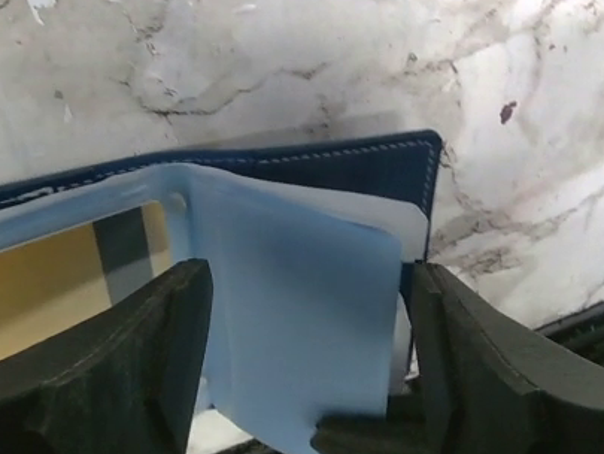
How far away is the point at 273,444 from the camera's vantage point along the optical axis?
0.630 feet

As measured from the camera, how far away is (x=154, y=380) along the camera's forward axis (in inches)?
4.19

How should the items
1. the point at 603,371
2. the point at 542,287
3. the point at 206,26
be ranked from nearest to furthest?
the point at 603,371 < the point at 206,26 < the point at 542,287

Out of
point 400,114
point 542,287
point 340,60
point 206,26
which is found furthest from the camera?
point 542,287

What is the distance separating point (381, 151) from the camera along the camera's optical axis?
196 mm

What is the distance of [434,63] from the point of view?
0.637ft

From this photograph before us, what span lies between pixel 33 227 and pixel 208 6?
6.9 centimetres

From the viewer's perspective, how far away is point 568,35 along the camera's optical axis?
222 millimetres

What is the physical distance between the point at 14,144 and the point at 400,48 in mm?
115

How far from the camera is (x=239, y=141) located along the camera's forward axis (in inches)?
6.76

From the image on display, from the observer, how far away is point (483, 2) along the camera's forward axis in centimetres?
19.2

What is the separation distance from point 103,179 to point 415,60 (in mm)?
105

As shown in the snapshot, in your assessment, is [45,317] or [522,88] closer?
[45,317]

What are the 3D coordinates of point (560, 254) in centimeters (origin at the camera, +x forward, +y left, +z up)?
(31.0, -14.0, -1.5)

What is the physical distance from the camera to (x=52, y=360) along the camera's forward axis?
0.086 metres

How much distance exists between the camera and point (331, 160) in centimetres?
18.7

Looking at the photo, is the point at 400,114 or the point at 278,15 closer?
the point at 278,15

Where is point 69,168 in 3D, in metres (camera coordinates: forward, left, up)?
(0.151, 0.059, 0.015)

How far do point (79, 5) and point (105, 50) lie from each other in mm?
12

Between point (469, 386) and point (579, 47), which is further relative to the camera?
point (579, 47)

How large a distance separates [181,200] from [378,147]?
7.1 centimetres

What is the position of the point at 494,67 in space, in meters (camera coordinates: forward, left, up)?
(0.210, -0.071, 0.059)

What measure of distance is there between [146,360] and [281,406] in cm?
8.9
